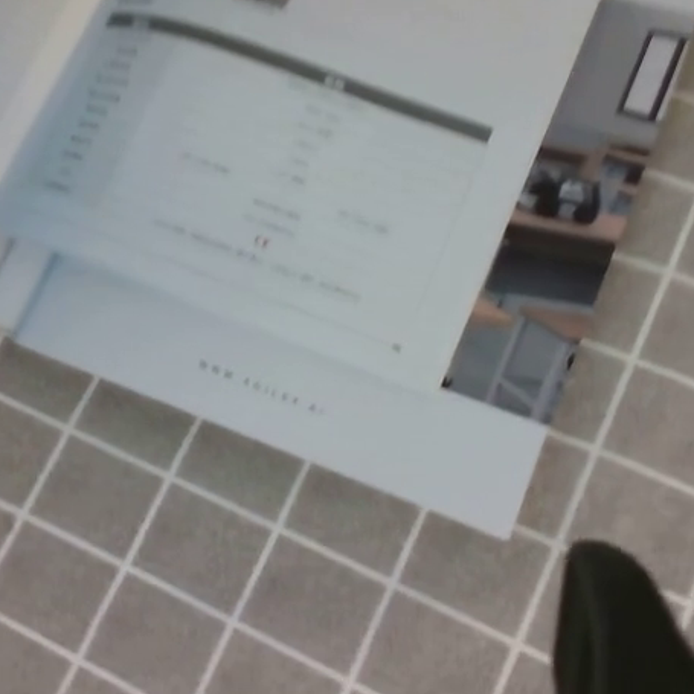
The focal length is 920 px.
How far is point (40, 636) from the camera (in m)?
0.358
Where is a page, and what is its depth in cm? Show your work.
Position in the image: (301, 163)
Endpoints: (107, 27), (517, 188)
Apparent size = √((517 - 107)² + (188 - 27)²) = 440 px
True size ≈ 19.3 cm
Depth = focal length · true size / apparent size = 920 · 19.3 / 440 = 40.4 cm
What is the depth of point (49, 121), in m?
0.404
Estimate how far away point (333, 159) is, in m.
0.377
